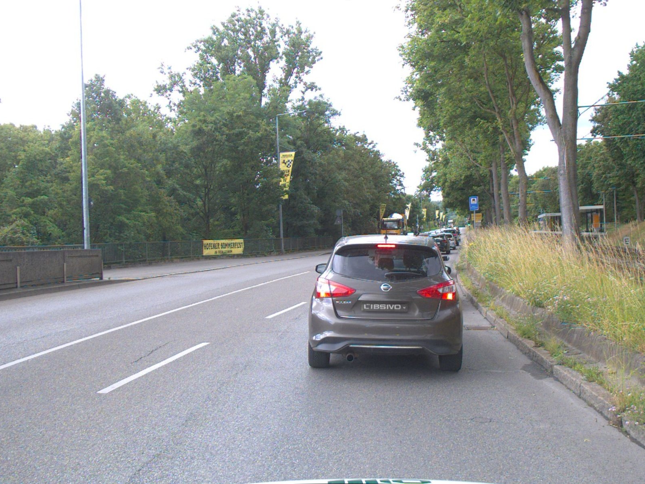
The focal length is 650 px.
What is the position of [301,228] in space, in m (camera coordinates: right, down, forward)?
(-2.00, -1.18, 62.49)

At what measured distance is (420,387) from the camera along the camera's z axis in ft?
21.8

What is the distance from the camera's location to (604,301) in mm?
7336

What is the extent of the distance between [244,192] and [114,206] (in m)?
13.2

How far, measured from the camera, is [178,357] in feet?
26.8

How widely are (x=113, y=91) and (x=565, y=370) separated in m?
39.3

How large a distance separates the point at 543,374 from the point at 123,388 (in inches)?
178

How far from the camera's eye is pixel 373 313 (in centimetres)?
704

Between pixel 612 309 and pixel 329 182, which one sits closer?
pixel 612 309

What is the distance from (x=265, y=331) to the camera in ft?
34.5

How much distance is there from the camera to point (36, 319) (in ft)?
39.7

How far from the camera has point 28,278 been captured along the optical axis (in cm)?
1694

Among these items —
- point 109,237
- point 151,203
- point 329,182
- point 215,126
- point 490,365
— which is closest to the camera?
point 490,365

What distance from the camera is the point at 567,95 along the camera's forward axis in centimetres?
1416

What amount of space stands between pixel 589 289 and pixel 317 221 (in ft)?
171

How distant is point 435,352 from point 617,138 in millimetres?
46051

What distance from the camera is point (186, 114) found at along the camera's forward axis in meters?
63.9

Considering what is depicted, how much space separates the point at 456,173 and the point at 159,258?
74.0ft

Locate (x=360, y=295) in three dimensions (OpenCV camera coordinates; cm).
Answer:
(40, 55, 700)

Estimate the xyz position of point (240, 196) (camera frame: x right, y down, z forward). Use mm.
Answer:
(-5878, -3118, 46939)

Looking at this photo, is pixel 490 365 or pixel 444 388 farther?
pixel 490 365

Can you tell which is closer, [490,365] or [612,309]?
[612,309]

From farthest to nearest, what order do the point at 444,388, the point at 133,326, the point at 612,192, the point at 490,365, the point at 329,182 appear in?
the point at 612,192 > the point at 329,182 > the point at 133,326 > the point at 490,365 > the point at 444,388
